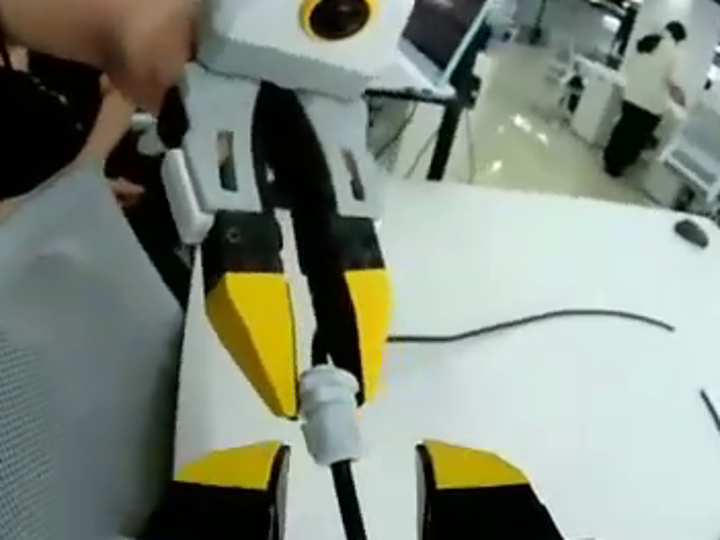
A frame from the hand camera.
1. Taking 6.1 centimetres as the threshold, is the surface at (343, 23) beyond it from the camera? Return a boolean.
True
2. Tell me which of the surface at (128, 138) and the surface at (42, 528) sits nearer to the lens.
The surface at (42, 528).
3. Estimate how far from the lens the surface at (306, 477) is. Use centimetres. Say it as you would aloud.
Twenty-eight centimetres.
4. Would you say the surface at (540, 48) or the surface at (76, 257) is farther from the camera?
The surface at (540, 48).
